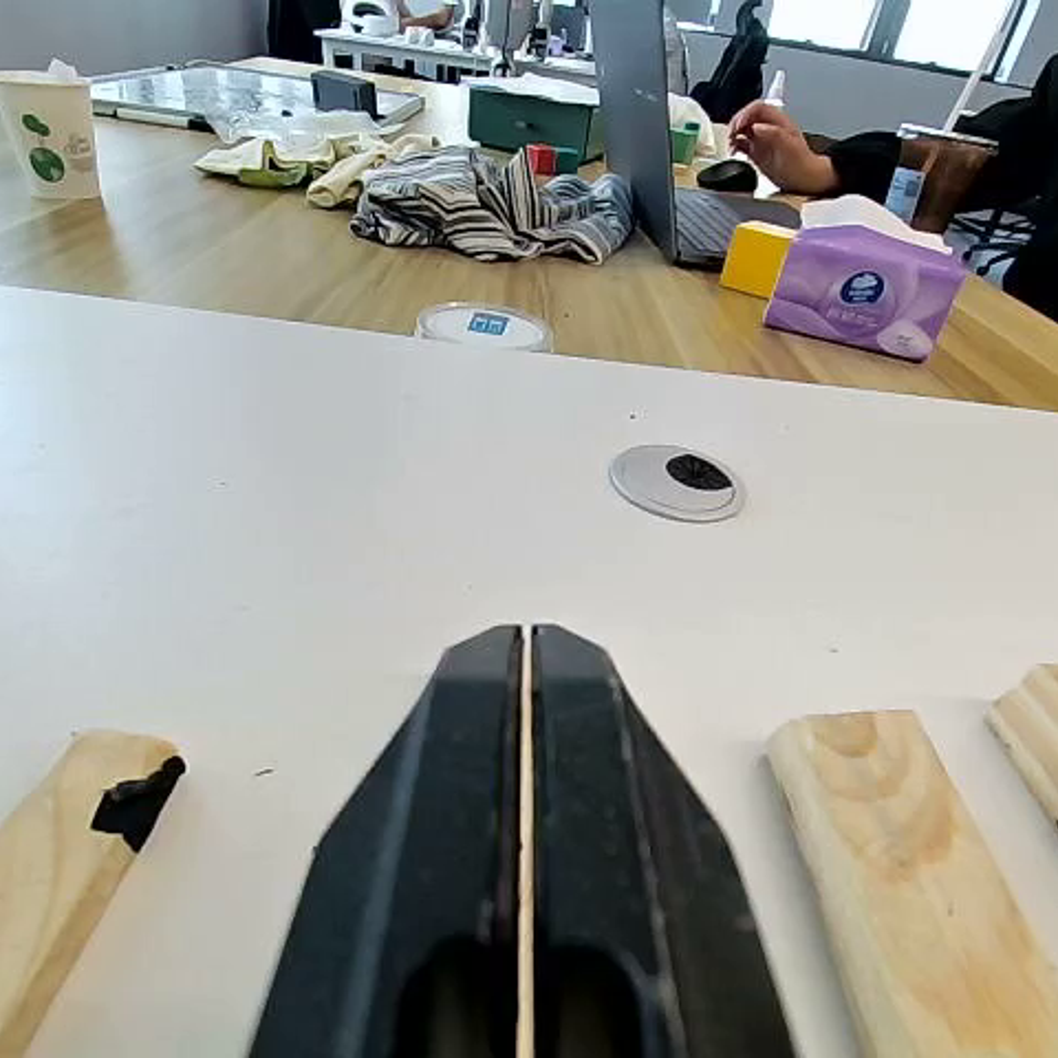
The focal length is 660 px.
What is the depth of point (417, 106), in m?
1.08
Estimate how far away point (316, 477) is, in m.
0.26
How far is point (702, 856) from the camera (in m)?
0.06
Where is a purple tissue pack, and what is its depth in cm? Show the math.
Location: (865, 287)
Edge pixels: (784, 265), (945, 320)
Size in the image = sqrt((945 - 784)^2 + (320 - 265)^2) = 170 px
True size: about 11.6 cm
Depth = focal length * true size / size in the image = 660 * 11.6 / 170 = 45.0 cm
